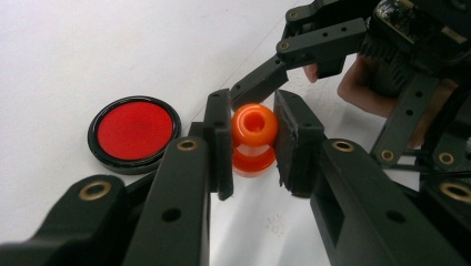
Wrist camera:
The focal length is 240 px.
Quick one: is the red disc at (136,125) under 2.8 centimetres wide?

No.

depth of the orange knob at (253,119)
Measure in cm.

The camera is 10.6 centimetres from the orange knob at (253,119).

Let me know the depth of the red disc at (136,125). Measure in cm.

I'd say 18.8 centimetres.

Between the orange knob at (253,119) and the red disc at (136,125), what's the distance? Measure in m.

Around 0.119 metres.

